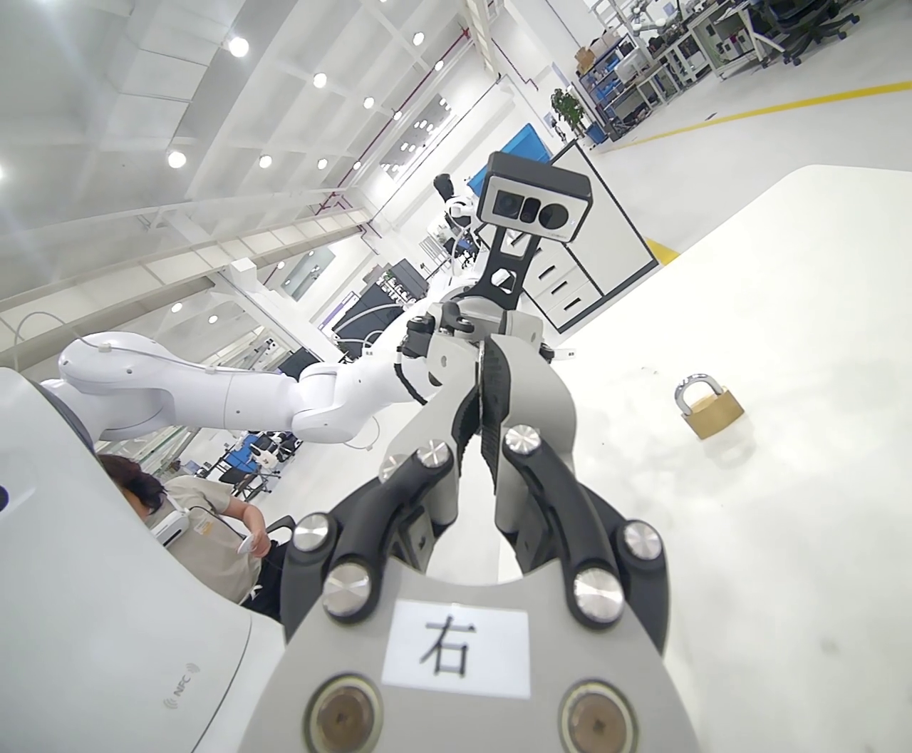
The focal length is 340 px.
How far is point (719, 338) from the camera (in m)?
0.369
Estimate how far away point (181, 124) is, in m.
3.108
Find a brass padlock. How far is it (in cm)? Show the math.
Pixel: (714, 411)
Edge pixels: (684, 419), (724, 388)
Apparent span = √((724 − 684)² + (419 − 388)²) = 51 px
Physical span ≈ 4.1 cm
Depth = focal length × physical span ÷ apparent span = 340 × 4.1 ÷ 51 = 27.3 cm
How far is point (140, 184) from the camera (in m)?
3.213
